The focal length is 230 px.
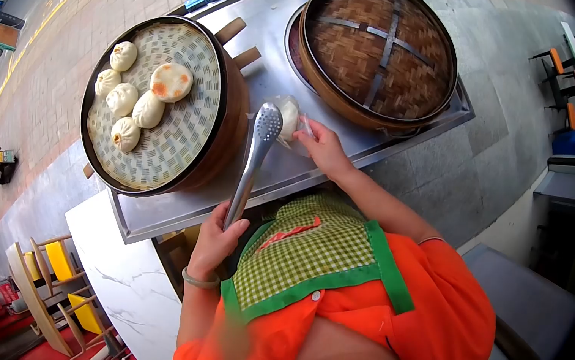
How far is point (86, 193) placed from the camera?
1510 millimetres

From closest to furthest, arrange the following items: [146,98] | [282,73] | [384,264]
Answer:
[384,264], [146,98], [282,73]

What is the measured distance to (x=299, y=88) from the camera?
592 mm

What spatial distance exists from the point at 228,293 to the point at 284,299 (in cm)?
9.1

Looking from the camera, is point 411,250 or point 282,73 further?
point 282,73

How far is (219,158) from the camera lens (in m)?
0.510

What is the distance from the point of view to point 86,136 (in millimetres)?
435

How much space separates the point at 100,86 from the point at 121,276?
85.4 centimetres

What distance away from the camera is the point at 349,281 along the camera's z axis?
0.239 m

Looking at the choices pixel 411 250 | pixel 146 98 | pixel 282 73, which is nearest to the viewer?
pixel 411 250

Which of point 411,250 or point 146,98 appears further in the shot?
point 146,98

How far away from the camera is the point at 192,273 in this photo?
0.354 metres

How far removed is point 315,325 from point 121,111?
566 mm

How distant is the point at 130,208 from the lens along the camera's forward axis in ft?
2.080

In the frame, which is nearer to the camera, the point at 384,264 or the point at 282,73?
the point at 384,264

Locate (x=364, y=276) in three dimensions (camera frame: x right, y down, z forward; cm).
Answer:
(8.9, 10.9, 24.0)

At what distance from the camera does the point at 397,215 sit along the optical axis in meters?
0.400

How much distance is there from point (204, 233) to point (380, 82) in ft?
1.580

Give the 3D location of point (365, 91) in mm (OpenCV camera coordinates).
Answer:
(183, -198, 490)

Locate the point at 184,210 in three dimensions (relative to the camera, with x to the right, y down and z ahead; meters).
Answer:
(-0.306, 0.094, 0.652)

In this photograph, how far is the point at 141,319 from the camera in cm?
82.0

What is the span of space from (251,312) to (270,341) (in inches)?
3.14

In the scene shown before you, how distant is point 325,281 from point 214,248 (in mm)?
199
